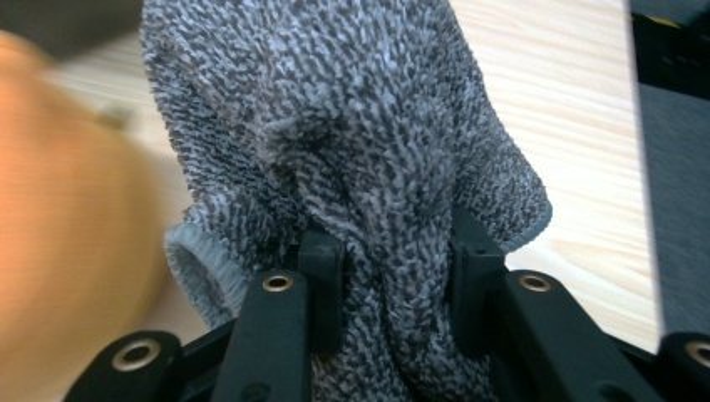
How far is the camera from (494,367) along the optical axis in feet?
0.235

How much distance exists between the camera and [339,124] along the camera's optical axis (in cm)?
7.0

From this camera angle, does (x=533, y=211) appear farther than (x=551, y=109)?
No

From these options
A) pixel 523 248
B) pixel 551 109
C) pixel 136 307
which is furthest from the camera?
pixel 551 109

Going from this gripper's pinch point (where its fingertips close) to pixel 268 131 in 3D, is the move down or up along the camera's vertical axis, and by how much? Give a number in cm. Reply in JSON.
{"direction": "up", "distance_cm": 2.2}

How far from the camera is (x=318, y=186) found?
7.9cm

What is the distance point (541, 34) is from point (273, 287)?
0.296 meters

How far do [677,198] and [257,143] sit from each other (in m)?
1.271

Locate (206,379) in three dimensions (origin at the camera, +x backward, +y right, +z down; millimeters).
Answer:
(-65, -26, 32)

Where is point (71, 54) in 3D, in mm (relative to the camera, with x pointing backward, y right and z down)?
(-223, -175, -92)

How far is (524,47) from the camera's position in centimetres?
26.9

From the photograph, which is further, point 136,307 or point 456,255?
point 136,307

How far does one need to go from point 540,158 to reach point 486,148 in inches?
5.97

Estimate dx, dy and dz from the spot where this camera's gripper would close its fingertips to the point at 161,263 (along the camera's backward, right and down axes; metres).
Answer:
(-0.066, -0.104, 0.022)

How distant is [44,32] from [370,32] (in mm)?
240

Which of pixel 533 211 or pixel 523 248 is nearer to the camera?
pixel 533 211

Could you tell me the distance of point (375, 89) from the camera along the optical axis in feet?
0.225

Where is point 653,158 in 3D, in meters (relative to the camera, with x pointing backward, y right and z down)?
(-1.030, 0.859, -0.126)

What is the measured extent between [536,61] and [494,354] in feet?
0.839

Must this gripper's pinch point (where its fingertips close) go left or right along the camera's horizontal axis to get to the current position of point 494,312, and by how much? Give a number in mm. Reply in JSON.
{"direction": "right", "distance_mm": 20}

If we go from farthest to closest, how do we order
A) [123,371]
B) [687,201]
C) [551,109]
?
[687,201] → [551,109] → [123,371]

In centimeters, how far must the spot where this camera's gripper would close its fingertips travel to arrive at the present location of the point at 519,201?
4.5

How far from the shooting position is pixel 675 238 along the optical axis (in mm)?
926

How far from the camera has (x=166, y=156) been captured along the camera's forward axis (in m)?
0.207

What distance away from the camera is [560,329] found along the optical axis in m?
0.059

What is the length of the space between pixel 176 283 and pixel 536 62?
0.902ft

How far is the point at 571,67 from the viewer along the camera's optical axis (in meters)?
0.263
